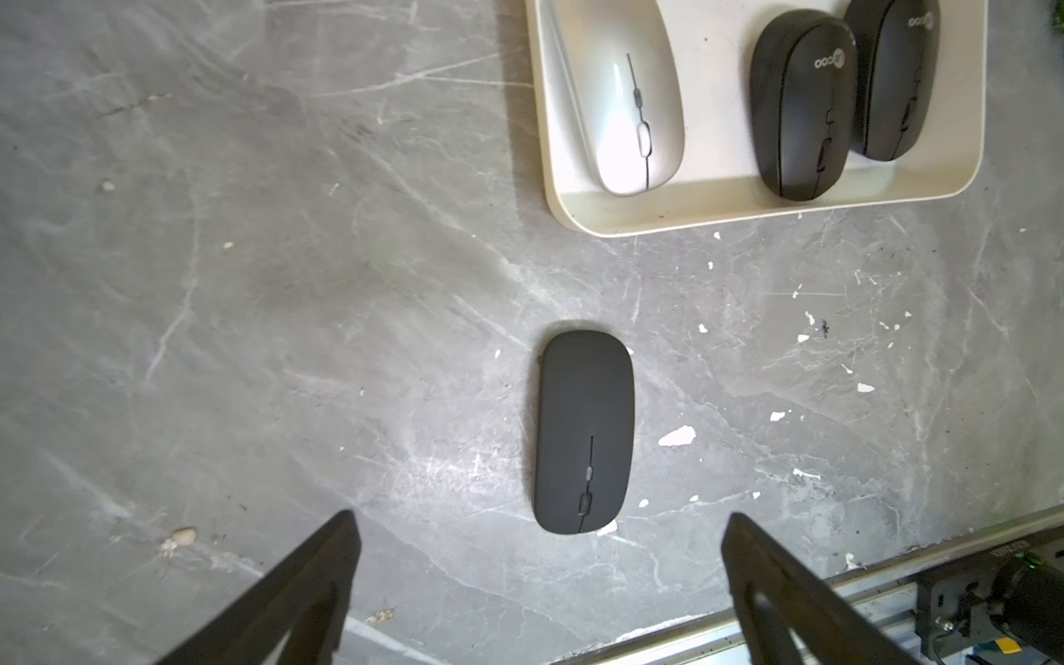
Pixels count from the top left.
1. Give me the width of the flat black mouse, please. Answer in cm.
5.5
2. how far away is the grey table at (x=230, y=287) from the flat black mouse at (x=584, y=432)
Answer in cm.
18.8
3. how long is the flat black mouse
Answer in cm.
10.9
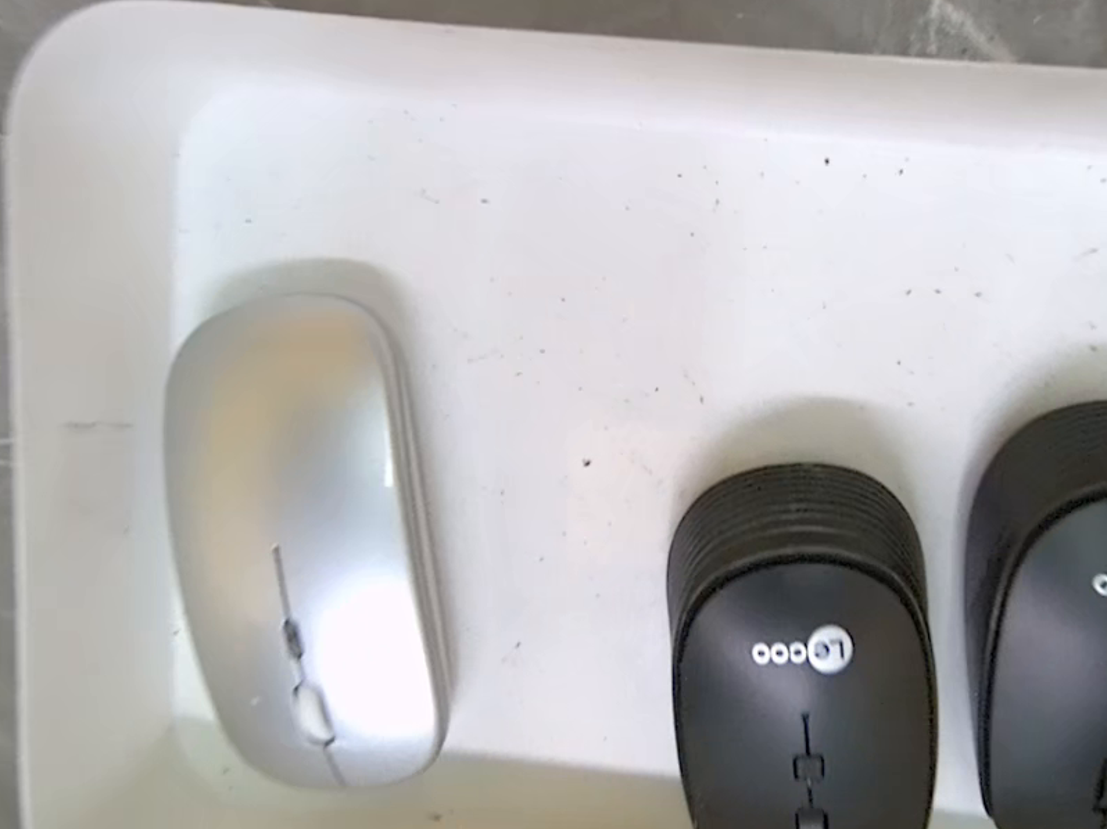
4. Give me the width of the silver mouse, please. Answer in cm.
5.8
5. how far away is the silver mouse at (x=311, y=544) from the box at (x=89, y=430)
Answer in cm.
6.1
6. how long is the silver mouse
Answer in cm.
11.3
